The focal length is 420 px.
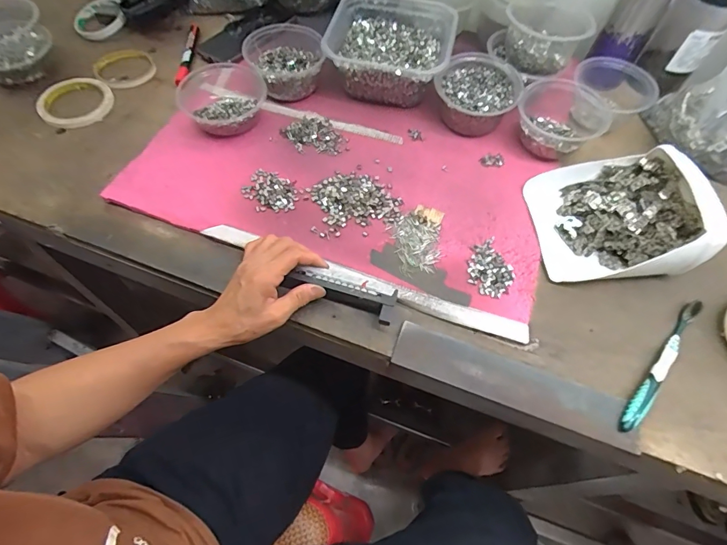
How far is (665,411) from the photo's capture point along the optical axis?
16.57 inches

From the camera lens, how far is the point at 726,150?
53.9 centimetres

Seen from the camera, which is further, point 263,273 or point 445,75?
point 445,75

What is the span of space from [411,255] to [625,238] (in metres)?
0.247

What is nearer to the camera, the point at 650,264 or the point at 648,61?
the point at 650,264

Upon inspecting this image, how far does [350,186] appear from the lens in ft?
1.726

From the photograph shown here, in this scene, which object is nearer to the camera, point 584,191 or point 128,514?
point 128,514

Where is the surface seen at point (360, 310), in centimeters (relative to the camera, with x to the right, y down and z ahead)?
(-0.3, 4.2, 46.4)

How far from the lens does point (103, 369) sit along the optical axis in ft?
1.300

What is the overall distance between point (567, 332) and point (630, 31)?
450 millimetres

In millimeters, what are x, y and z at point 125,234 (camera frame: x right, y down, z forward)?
(-285, -46, 504)

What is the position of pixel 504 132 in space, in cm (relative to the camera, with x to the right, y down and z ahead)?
(19.9, -19.9, 59.7)

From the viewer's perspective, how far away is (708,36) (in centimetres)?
57.4

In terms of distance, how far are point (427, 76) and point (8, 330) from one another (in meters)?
0.925

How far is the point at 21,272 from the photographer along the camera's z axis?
3.753 feet

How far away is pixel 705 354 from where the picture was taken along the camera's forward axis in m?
0.450

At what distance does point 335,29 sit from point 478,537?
0.680m

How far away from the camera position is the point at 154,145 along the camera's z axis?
0.552 metres

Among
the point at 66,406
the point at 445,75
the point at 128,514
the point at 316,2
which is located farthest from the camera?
the point at 316,2

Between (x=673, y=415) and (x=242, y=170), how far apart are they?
55.1 centimetres

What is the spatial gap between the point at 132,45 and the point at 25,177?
0.959 ft

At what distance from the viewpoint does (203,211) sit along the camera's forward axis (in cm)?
51.7

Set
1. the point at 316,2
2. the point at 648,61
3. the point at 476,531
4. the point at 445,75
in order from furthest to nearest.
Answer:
1. the point at 316,2
2. the point at 648,61
3. the point at 445,75
4. the point at 476,531
